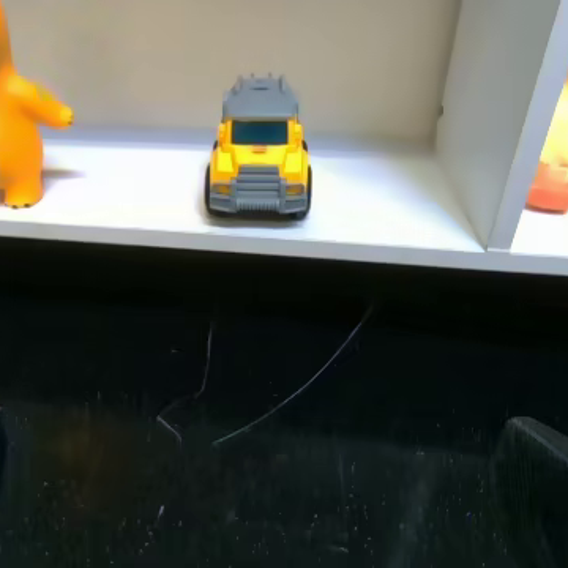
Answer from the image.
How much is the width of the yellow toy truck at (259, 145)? 5 centimeters.
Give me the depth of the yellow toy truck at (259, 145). 29 centimeters.
